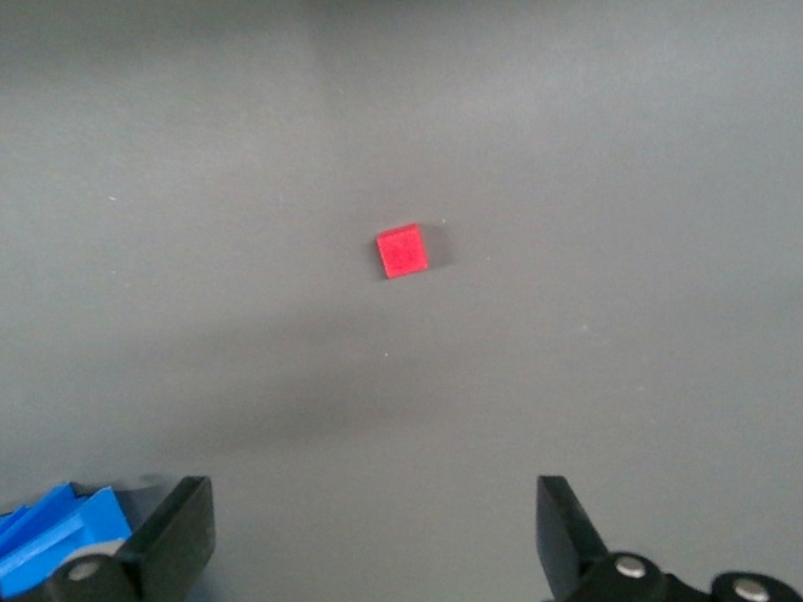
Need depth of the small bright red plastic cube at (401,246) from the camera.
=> 48.5 cm
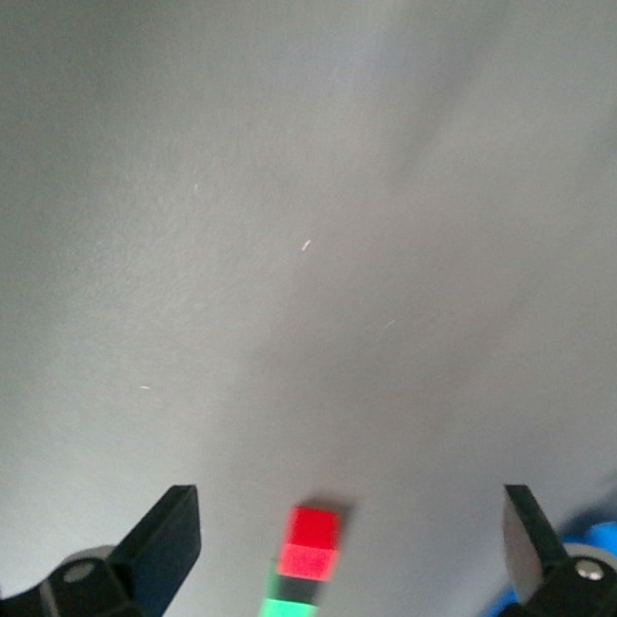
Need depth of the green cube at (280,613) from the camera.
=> 45.4 cm
